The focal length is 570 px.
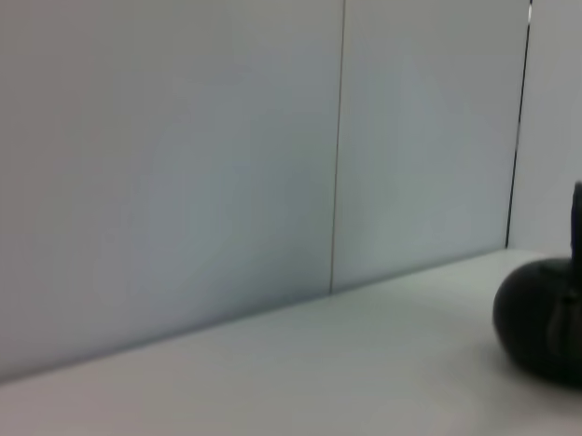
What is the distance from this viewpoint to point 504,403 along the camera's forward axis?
0.412 m

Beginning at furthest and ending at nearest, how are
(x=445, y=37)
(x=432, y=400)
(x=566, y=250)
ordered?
(x=566, y=250), (x=445, y=37), (x=432, y=400)

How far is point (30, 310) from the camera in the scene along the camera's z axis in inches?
17.66

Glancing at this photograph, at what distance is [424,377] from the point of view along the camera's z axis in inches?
17.71

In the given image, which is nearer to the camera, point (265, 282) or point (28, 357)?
point (28, 357)

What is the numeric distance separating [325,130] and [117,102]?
240mm

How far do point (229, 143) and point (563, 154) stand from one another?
56.8 cm

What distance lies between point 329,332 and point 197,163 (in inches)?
8.00

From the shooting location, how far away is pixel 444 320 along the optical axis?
587 mm

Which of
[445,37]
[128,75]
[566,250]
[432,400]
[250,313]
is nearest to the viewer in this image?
[432,400]

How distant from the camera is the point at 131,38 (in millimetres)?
466

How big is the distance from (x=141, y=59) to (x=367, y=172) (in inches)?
12.18

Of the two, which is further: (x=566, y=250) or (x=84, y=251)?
(x=566, y=250)

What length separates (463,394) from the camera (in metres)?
0.424

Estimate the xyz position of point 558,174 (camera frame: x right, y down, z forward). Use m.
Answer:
(0.405, -0.066, 0.875)

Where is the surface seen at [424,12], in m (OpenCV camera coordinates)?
(0.164, -0.253, 0.706)

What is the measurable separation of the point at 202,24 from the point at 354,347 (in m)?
0.317

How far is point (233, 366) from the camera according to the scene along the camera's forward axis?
46.2 centimetres

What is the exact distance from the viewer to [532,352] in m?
0.429

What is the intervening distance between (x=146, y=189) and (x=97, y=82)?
0.320 feet

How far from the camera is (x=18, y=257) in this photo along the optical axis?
1.433ft

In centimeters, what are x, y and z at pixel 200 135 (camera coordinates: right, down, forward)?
(-8.4, -7.6, 52.2)
